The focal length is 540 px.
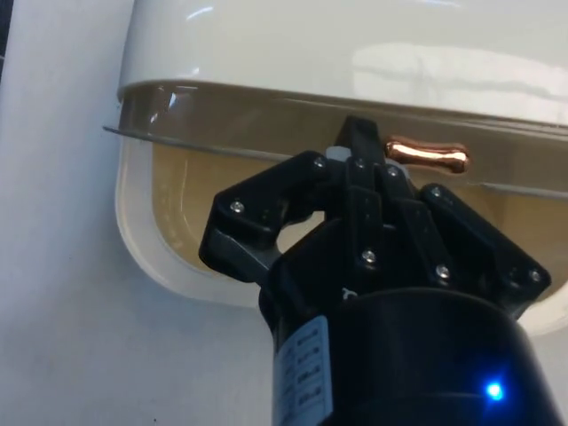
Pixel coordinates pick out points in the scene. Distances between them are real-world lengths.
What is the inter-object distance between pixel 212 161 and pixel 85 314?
188 mm

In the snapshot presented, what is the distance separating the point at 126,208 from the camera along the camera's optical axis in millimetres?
391

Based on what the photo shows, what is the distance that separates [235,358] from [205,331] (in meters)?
0.038

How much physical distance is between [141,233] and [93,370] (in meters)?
0.195

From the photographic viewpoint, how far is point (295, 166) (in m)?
0.179

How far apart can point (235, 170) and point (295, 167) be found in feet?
1.156

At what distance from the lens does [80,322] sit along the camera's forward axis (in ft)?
1.682

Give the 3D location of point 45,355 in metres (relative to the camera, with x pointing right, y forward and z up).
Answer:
(-0.225, 0.512, -0.125)

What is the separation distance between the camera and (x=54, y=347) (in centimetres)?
51.2

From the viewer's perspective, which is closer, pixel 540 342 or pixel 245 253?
pixel 245 253

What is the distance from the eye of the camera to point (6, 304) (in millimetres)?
512

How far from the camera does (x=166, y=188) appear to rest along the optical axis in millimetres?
459

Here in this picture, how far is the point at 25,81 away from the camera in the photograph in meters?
0.514

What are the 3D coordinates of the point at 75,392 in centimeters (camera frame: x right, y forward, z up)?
(-19.7, 51.2, -16.0)

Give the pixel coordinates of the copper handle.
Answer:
[426,155]

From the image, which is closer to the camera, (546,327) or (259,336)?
(546,327)

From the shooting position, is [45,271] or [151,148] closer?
[151,148]

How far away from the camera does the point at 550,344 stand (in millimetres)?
520
